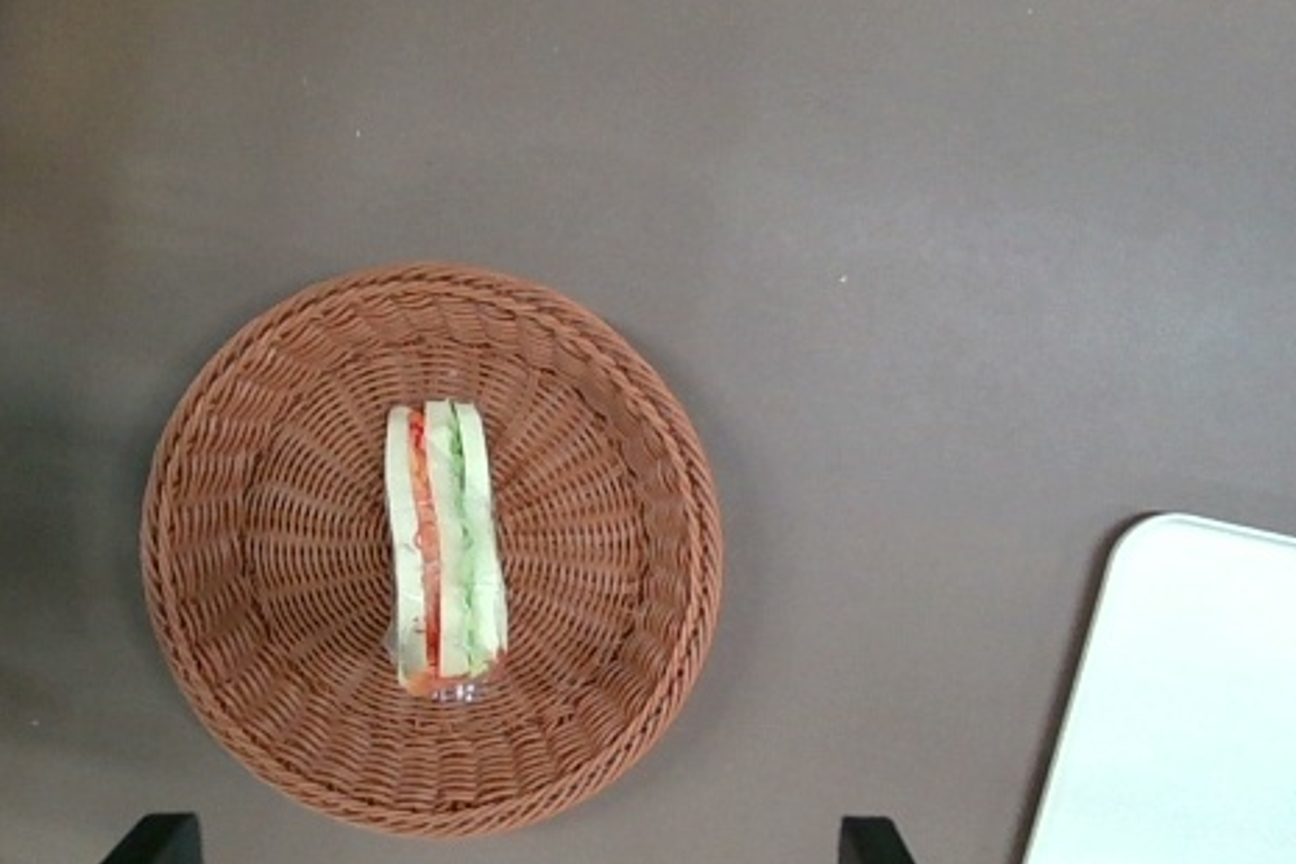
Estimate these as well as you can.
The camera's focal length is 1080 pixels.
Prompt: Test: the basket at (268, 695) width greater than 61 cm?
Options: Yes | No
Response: No

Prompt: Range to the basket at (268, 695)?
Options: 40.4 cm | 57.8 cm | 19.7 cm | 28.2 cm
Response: 57.8 cm

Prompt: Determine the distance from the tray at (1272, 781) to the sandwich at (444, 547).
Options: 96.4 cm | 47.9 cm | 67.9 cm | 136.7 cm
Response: 47.9 cm

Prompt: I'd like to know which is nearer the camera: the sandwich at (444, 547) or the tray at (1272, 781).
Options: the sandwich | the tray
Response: the sandwich

